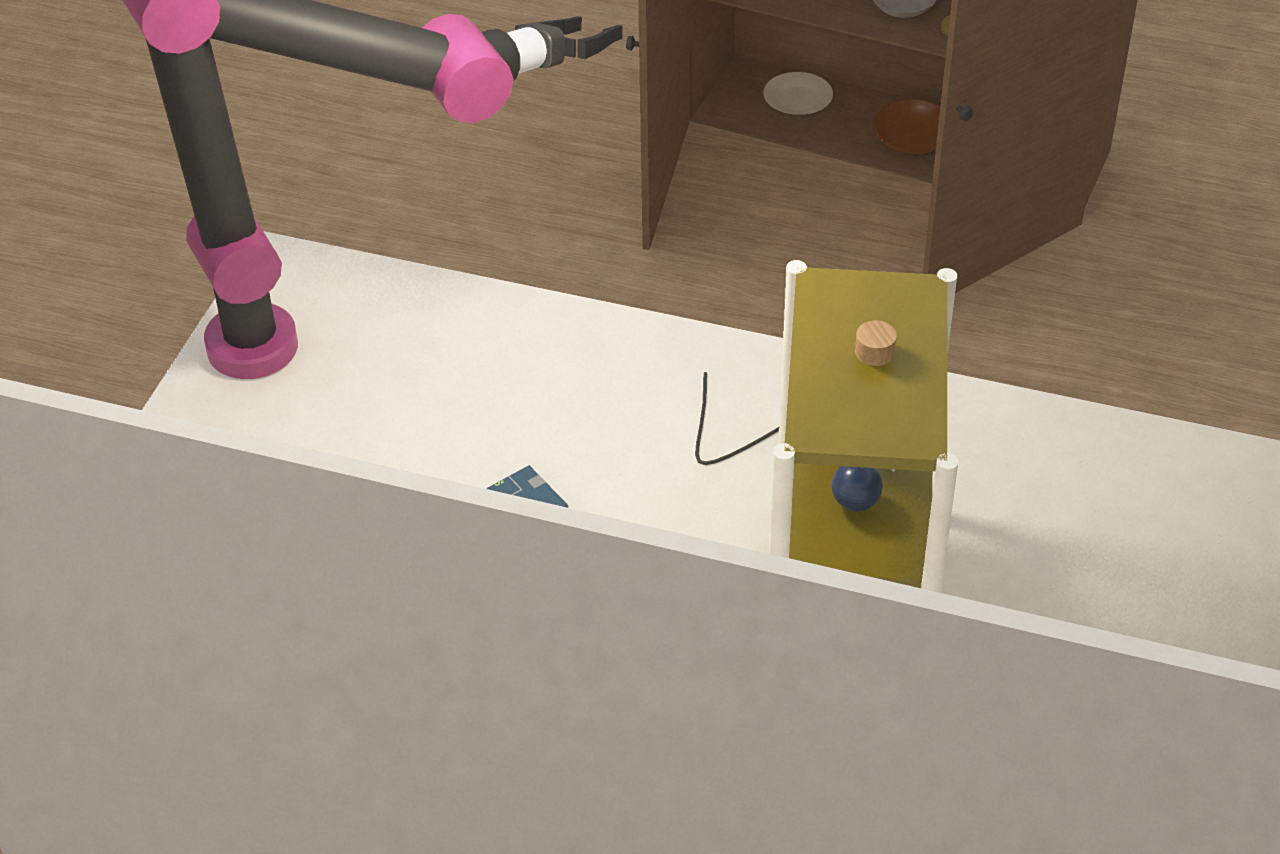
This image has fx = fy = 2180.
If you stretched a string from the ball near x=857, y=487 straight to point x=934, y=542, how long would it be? About 0.13 metres.
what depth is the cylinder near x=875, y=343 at About 2.30 metres.
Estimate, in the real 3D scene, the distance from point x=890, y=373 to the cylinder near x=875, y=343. 0.04 metres or so.
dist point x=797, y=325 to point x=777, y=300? Somewhere around 1.85 metres.
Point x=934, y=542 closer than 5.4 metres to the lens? yes
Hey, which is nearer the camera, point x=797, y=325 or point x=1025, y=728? Pretty sure it's point x=1025, y=728.
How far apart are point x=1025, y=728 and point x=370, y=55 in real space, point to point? ~1.15 metres
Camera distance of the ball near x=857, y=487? That's 2.39 metres.
